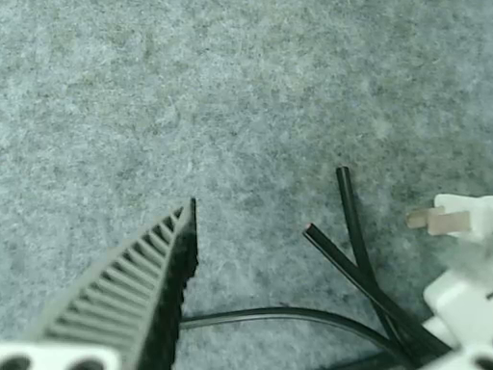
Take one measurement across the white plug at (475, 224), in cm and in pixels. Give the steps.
True size: about 1.4 cm
Edge pixels: (475, 197), (475, 242)
Apparent size = 242 - 197 = 45 px
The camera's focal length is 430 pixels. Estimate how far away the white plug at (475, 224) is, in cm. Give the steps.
Distance = focal length * true size / apparent size = 430 * 1.4 / 45 = 13.4 cm
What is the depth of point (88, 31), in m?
0.176
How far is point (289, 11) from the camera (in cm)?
17.2
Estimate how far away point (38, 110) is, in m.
0.172
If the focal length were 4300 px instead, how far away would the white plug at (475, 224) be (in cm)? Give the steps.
Distance = focal length * true size / apparent size = 4300 * 1.4 / 45 = 133.8 cm
